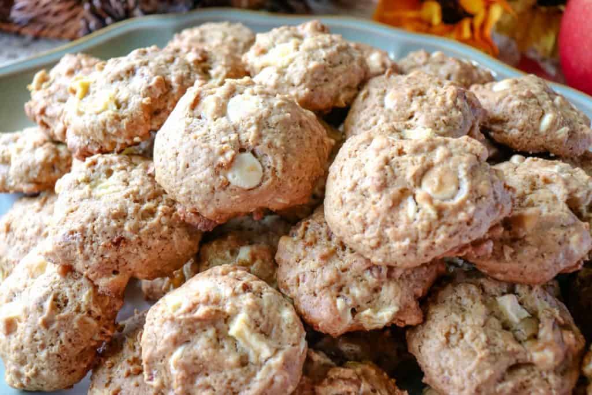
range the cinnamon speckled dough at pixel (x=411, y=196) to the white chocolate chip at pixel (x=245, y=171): 5.4 cm.
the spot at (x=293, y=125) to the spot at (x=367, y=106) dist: 3.9 cm.
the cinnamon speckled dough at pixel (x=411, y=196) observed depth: 24.6 cm.
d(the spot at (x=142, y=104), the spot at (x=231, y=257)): 6.3 cm.
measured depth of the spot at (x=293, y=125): 27.6 cm.
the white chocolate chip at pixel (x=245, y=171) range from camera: 26.5 cm.
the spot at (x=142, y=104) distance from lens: 29.5 cm.
